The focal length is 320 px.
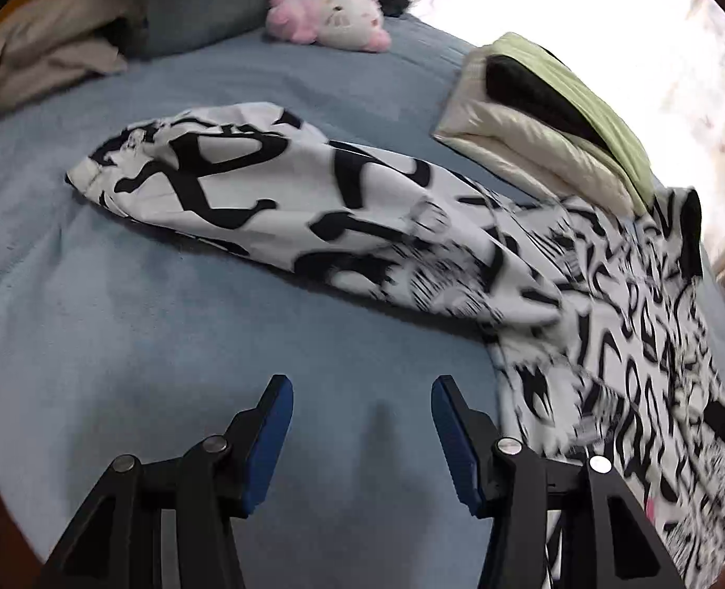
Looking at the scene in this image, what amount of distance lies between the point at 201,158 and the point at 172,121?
73 mm

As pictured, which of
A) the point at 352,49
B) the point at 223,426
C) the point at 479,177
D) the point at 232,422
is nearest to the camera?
the point at 232,422

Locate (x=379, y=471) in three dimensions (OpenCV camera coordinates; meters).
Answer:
(0.009, 0.086, 0.140)

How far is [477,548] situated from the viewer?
0.411ft

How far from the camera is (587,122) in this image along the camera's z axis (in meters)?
0.26

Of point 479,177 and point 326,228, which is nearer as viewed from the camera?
point 326,228

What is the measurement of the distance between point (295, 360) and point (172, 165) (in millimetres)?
146

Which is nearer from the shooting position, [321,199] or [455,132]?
[321,199]

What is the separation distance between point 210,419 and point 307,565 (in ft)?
0.27

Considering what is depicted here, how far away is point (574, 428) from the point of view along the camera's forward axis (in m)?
0.18

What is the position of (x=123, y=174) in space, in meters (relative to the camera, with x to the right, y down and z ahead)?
(-0.156, -0.080, 0.157)

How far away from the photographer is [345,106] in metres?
0.33

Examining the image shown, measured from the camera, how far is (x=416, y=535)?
0.12m

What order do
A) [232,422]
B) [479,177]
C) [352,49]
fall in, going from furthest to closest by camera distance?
[352,49], [479,177], [232,422]

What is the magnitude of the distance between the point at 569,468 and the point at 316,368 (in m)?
0.12

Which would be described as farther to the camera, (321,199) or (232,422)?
(321,199)

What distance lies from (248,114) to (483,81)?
272mm

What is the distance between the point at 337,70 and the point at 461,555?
1.790 ft

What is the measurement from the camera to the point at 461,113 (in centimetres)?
32.4

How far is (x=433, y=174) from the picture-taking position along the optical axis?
0.28m

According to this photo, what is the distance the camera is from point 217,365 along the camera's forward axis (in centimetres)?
14.3

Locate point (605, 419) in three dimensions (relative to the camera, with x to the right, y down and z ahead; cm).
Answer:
(19.6, 9.9, 19.0)

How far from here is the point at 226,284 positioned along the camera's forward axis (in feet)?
0.55
